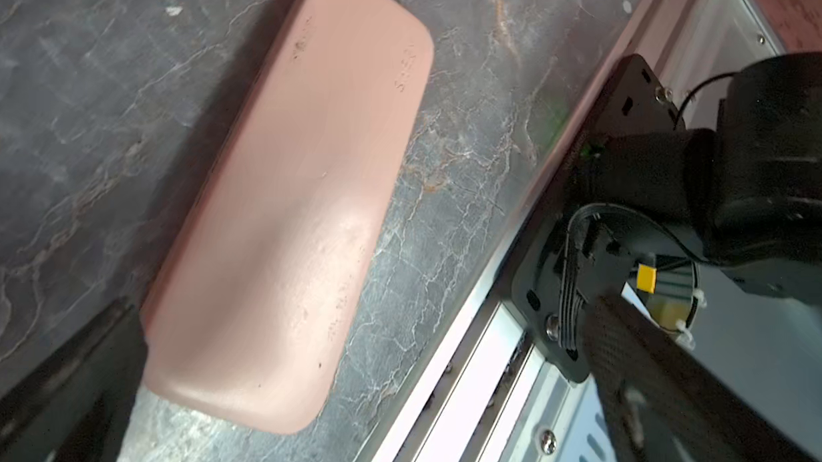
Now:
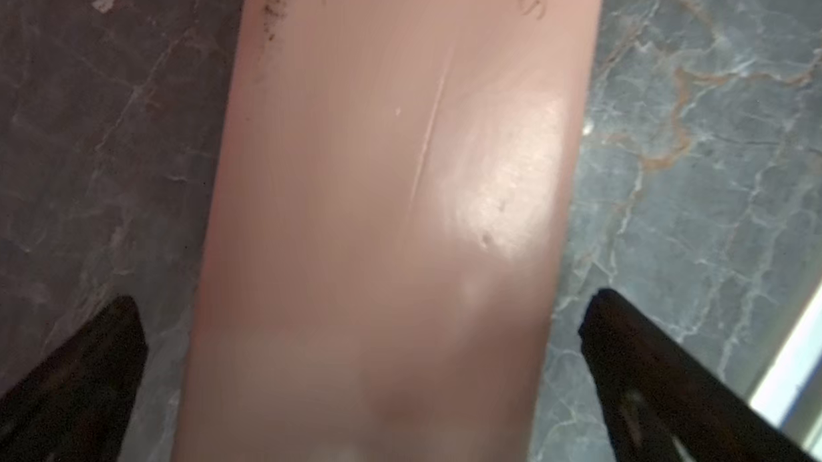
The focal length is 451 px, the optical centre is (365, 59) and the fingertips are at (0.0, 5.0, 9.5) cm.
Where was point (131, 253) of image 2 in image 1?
[139, 163]
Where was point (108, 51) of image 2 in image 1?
[167, 38]
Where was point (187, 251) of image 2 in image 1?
[176, 172]
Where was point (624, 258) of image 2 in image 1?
[408, 233]
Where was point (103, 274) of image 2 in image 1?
[113, 172]
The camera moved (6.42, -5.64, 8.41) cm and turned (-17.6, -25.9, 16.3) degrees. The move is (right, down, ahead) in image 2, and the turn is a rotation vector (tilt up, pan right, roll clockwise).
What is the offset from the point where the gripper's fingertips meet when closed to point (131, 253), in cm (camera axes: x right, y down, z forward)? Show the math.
In image 1: (139, 163)
Lens distortion: small
With the camera's turn undone = (139, 163) rotated by (17.6, 25.9, -16.3) degrees = (376, 43)
Disparity in x = 376 - 131 = 245 px
Pixels from centre = 376 - 365 = 11 px
Depth = (focal length · move right - pixels from centre · move ahead) / disparity = (451 · 6.42 - 11 · 8.41) / 245 = (2895.42 - 92.51) / 245 = 2802.91 / 245 = 11.4 cm
Right of the camera ≈ -5.9 cm
Down from the camera ≈ 4.6 cm
Offset = (right, down, depth) - fingertips = (-5.9, 4.6, 11.4) - (0.0, 5.0, 9.5) = (-5.9, -0.4, 1.9) cm
Is that point where the fingertips would close? no
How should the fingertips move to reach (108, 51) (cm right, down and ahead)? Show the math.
In image 1: (167, 38)
Lens distortion: small
With the camera's turn undone = (167, 38) rotated by (17.6, 25.9, -16.3) degrees = (360, -72)
Disparity in x = 360 - 108 = 252 px
Pixels from centre = 360 - 365 = -5 px
Depth = (focal length · move right - pixels from centre · move ahead) / disparity = (451 · 6.42 - (-5) · 8.41) / 252 = (2895.42 - (-42.05)) / 252 = 2937.47 / 252 = 11.7 cm
Right of the camera = (x - centre x) · depth / focal length = (108 - 365) · 11.7 / 451 = -6.7 cm
Down from the camera = (y - centre y) · depth / focal length = (51 - 59) · 11.7 / 451 = -0.2 cm
Offset = (right, down, depth) - fingertips = (-6.7, -0.2, 11.7) - (0.0, 5.0, 9.5) = (-6.7, -5.2, 2.2) cm
Is that point where the fingertips would close? no
